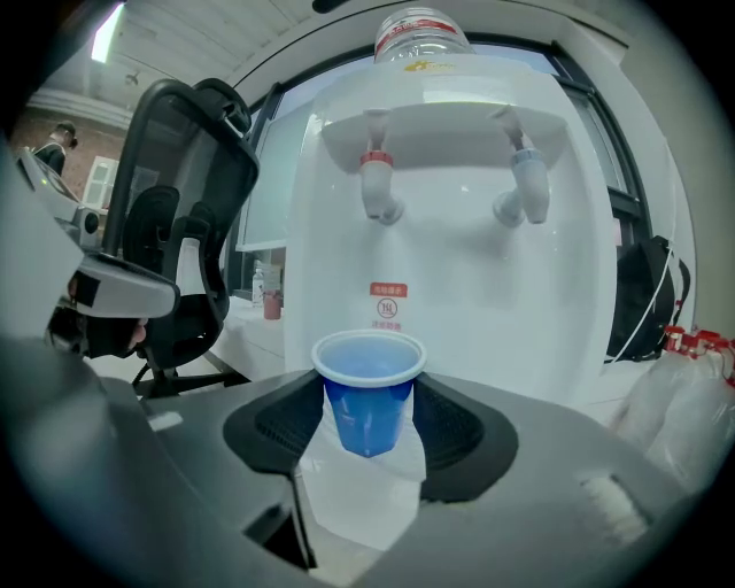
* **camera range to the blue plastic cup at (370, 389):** 7.8 cm
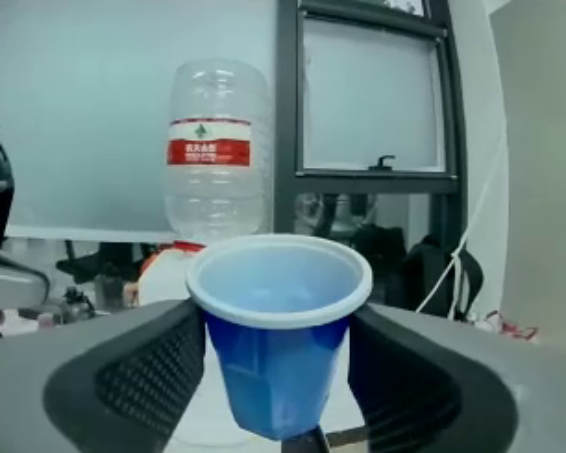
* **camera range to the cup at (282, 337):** 8.3 cm
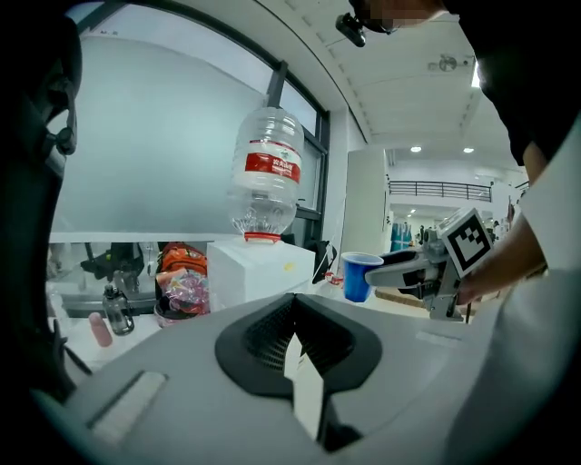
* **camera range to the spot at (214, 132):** 66.0 cm
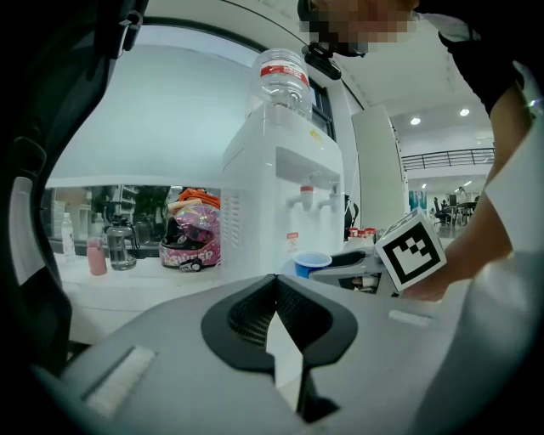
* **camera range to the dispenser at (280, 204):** 23.6 cm
